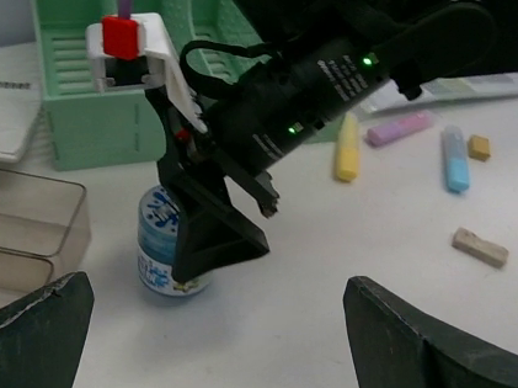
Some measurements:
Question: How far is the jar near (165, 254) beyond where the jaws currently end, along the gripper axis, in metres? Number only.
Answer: 0.141

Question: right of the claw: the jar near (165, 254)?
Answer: No.

